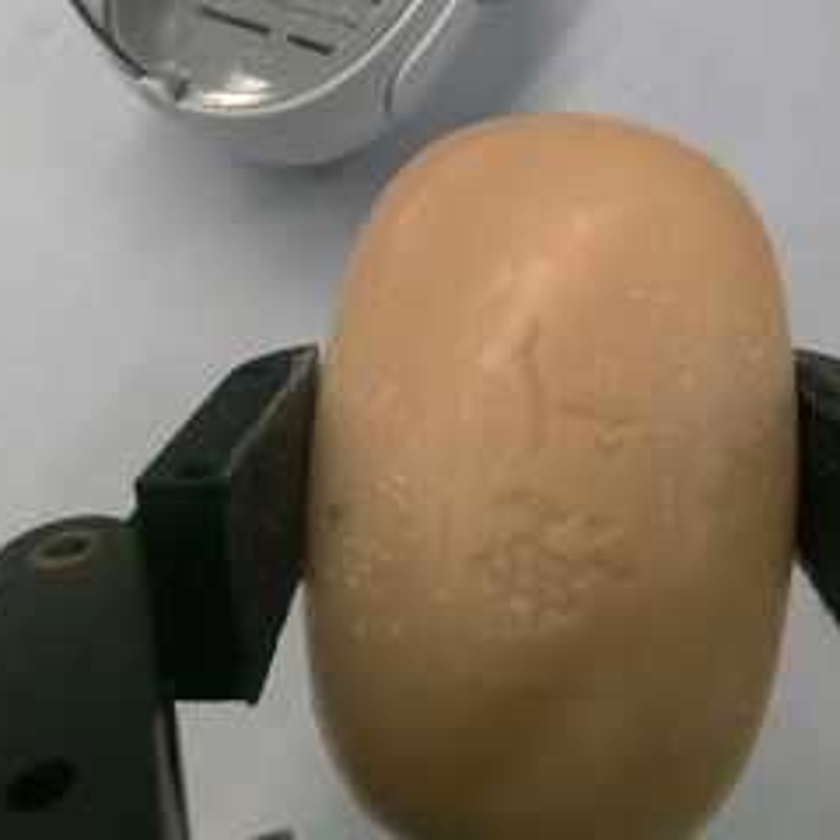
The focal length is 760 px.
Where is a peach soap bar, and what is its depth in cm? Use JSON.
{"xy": [551, 516], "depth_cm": 7.4}
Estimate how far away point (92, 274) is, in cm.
20.6
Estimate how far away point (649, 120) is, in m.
0.21
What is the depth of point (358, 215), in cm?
20.7
